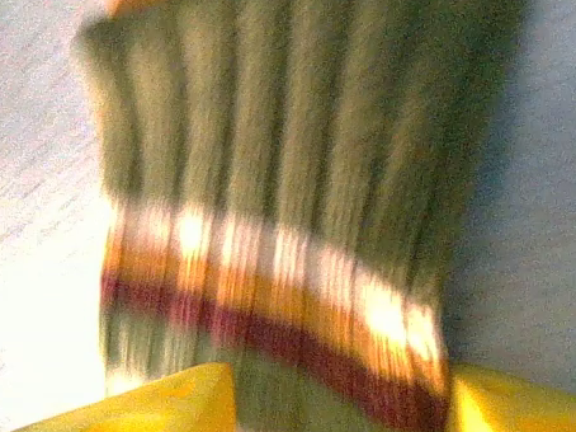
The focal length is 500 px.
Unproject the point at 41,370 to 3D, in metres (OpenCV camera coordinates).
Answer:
(-0.083, 0.052, 0.176)

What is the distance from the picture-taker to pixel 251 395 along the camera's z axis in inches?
4.23

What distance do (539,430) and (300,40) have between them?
7.6cm

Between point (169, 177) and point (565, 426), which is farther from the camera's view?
point (169, 177)

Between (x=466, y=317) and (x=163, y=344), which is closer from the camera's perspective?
(x=466, y=317)

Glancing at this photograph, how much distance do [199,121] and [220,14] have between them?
2.2cm

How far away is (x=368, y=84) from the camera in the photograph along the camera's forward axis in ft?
0.280

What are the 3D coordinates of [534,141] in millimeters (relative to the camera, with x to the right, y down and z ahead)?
(42, -13, 82)

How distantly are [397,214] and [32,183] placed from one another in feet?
0.423

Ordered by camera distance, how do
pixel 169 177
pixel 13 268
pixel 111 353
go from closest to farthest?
pixel 169 177
pixel 111 353
pixel 13 268

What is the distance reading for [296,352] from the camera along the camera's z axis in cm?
10.1

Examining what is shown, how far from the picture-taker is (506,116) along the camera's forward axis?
0.084 m

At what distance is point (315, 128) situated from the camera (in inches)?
3.62

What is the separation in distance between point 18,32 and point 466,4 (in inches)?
5.56

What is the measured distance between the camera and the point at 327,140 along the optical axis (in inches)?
3.57

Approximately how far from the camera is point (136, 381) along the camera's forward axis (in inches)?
5.19

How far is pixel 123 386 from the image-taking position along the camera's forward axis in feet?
0.444

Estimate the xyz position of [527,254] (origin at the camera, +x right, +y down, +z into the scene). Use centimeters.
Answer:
(4.2, 0.7, 8.5)

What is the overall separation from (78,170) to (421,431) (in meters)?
0.119

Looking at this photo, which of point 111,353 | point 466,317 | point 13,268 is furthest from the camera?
point 13,268

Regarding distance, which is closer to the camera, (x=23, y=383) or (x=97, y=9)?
(x=97, y=9)

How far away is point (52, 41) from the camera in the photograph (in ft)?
0.496

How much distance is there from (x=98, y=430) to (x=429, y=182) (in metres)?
0.064
